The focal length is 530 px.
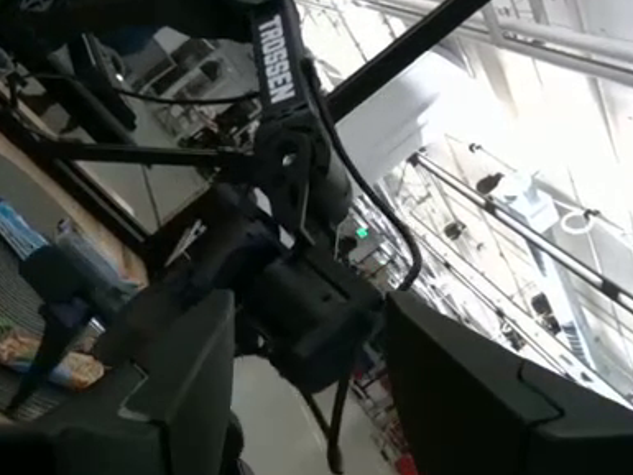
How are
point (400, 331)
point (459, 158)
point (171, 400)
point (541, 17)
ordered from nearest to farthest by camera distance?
1. point (171, 400)
2. point (400, 331)
3. point (541, 17)
4. point (459, 158)

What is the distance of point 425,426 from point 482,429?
1.8 centimetres

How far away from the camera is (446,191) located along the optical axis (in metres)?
4.560

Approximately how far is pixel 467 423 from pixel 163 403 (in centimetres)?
4.0

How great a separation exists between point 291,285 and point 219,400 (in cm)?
20.8

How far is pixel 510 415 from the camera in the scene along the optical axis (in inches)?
2.51

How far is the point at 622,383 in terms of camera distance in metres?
4.394

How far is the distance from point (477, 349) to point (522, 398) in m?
0.015

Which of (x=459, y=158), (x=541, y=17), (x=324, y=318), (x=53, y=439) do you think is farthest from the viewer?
(x=459, y=158)

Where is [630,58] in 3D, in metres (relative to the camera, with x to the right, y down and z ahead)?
(1.443, -0.832, 2.580)

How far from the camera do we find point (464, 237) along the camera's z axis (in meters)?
4.565

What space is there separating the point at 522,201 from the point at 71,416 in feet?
14.661

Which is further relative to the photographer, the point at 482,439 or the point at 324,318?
the point at 324,318

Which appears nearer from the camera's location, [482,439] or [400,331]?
[482,439]

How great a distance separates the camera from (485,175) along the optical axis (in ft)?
14.504

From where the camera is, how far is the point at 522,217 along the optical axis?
4206 mm

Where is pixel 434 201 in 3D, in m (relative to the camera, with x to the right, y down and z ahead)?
(0.975, -0.306, 4.576)

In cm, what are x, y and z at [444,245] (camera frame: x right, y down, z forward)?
(105.4, 6.5, 458.1)

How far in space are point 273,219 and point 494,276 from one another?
4.493m

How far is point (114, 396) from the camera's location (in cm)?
6.2

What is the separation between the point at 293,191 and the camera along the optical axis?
12.51 inches

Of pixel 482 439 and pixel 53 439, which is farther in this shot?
pixel 482 439

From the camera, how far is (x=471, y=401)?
0.237 ft
